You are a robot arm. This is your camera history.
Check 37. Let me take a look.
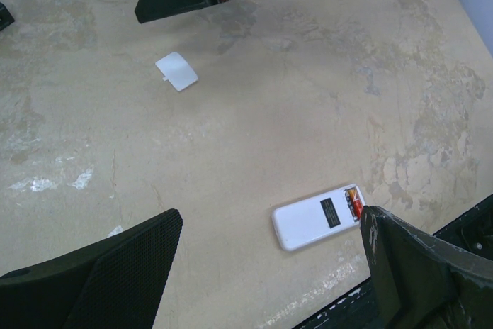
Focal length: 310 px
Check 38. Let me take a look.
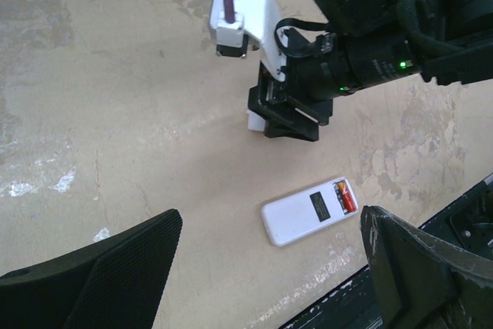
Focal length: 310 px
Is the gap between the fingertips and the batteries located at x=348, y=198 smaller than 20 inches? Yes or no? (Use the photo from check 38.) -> Yes.
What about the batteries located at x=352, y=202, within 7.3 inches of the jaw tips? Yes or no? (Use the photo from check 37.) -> No.
